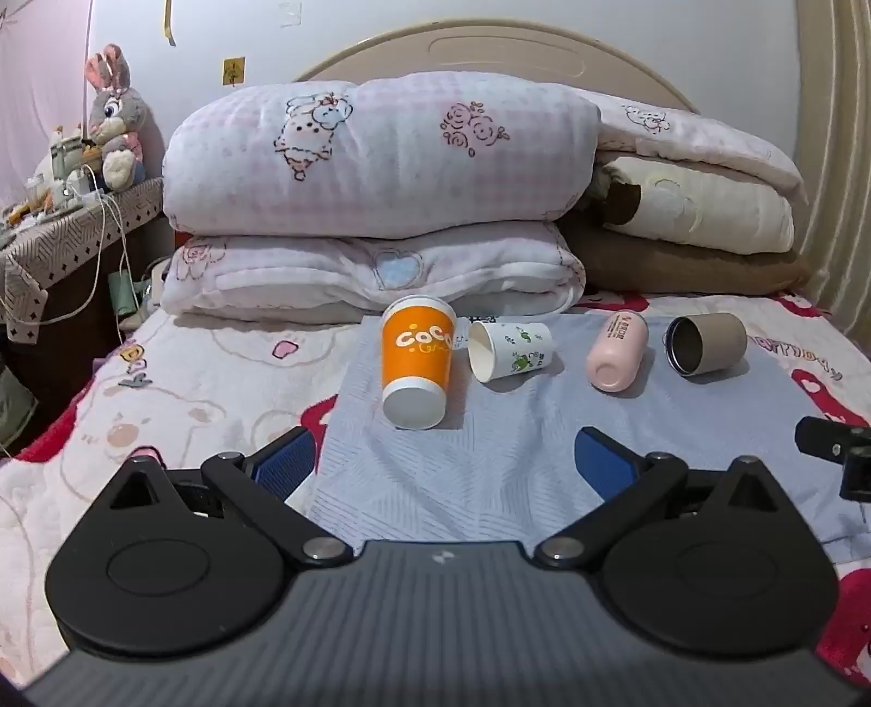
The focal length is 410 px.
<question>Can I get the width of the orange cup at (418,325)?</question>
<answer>approx. 66 mm</answer>
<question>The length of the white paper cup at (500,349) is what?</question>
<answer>approx. 97 mm</answer>
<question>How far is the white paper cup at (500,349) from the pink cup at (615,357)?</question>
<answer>approx. 124 mm</answer>
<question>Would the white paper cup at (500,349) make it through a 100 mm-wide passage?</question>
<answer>yes</answer>
